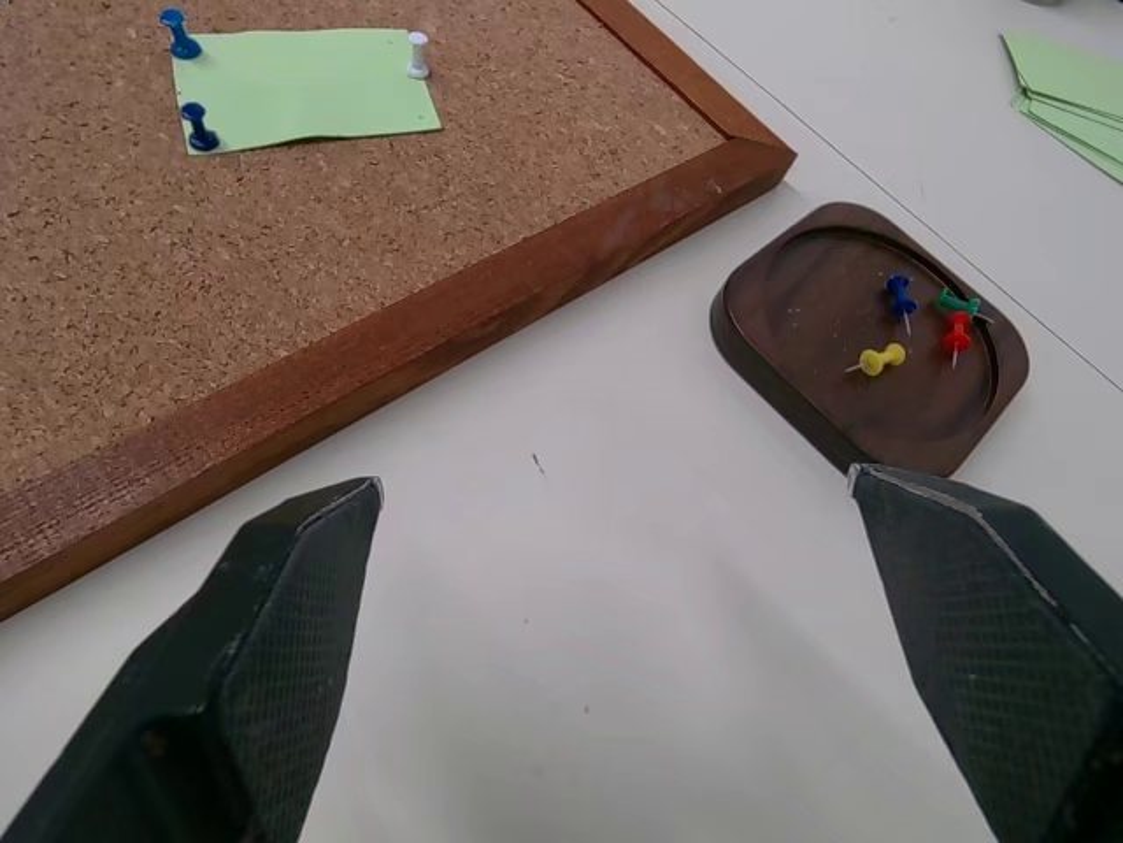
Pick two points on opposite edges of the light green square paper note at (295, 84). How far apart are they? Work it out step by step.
True size ≈ 7.1 cm
Edges: (178, 97), (406, 73)
Apparent size = sqrt((406 - 178)^2 + (97 - 73)^2) = 229 px
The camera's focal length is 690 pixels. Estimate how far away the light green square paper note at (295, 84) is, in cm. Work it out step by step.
Distance = focal length * true size / apparent size = 690 * 7.1 / 229 = 21.4 cm
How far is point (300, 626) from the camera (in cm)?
7.4
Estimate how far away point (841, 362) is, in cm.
21.0
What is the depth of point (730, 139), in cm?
25.0
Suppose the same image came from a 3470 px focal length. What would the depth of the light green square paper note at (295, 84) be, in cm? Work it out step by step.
Distance = focal length * true size / apparent size = 3470 * 7.1 / 229 = 107.6 cm
